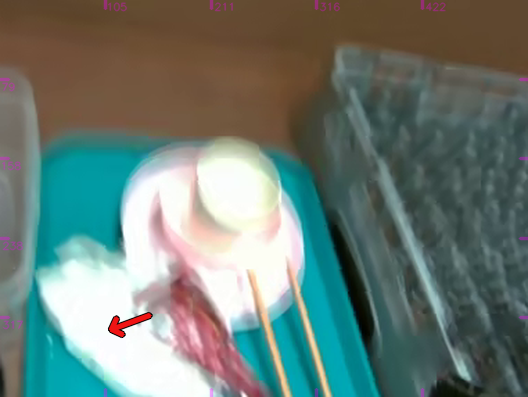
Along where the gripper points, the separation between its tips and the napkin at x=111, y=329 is 214 mm.
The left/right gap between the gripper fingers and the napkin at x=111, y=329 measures 83 mm left.
